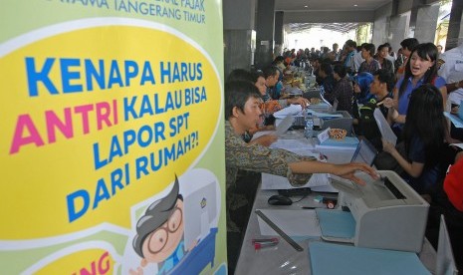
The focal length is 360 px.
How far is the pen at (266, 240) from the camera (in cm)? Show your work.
Opposite edges: (252, 240), (278, 240)
Real size across the line of sight ≈ 10.1 cm
Size in the image = 278 − 252 = 26 px
Depth = focal length × real size ÷ size in the image = 360 × 10.1 ÷ 26 = 139.8 cm
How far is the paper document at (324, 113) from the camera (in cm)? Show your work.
Opposite edges: (306, 111), (342, 115)
Real size across the line of sight ≈ 34.8 cm
Size in the image = √((342 − 306)² + (115 − 111)²) = 36 px
Depth = focal length × real size ÷ size in the image = 360 × 34.8 ÷ 36 = 348.0 cm
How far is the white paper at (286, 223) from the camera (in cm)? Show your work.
Opposite edges: (258, 222), (317, 222)
Real size across the line of sight ≈ 24.9 cm
Size in the image = 317 − 258 = 59 px
Depth = focal length × real size ÷ size in the image = 360 × 24.9 ÷ 59 = 151.9 cm
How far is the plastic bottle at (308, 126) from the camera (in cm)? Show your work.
Opposite edges: (309, 112), (308, 138)
Real size across the line of sight ≈ 21.7 cm
Size in the image = √((309 − 308)² + (138 − 112)²) = 26 px
Depth = focal length × real size ÷ size in the image = 360 × 21.7 ÷ 26 = 300.5 cm
